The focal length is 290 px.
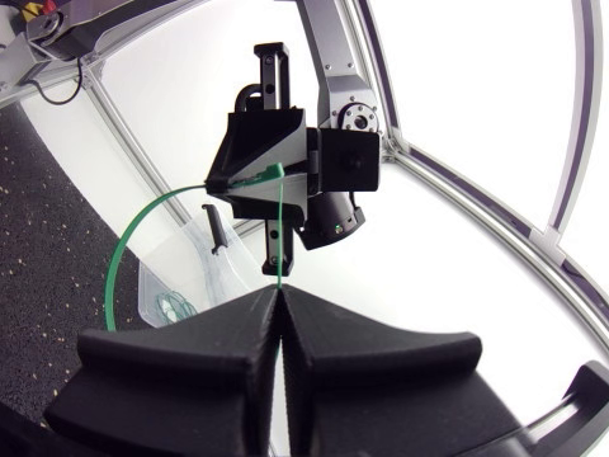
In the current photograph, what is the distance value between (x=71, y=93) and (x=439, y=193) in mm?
1037

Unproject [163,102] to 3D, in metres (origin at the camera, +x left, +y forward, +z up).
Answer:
(0.377, 0.655, 0.339)

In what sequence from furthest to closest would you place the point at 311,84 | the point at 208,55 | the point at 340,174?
1. the point at 311,84
2. the point at 208,55
3. the point at 340,174

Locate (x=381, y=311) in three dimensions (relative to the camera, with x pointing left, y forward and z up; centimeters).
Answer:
(-18.3, 64.8, -19.7)

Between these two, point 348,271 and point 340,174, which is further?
point 348,271

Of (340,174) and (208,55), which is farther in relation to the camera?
(208,55)

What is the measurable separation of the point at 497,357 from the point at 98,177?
89.8 cm

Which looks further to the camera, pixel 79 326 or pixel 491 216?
pixel 491 216

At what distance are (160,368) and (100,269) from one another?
1.312ft

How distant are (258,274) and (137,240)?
0.275 metres

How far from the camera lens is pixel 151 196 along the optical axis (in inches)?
28.39

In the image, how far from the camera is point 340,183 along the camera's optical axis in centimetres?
22.5

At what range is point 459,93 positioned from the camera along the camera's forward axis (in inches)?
23.65

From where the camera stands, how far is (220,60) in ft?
2.148

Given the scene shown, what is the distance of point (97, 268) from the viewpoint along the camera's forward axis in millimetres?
327

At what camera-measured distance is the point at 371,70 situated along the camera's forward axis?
2.613 feet

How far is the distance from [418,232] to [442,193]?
0.171m

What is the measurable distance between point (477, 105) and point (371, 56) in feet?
1.249

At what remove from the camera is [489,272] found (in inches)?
23.75

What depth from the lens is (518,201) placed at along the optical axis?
0.580 m

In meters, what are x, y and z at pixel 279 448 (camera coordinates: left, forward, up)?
(0.041, 0.478, -0.467)

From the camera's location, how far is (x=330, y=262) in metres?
0.802

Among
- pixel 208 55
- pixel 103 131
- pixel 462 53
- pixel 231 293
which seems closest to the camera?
pixel 231 293
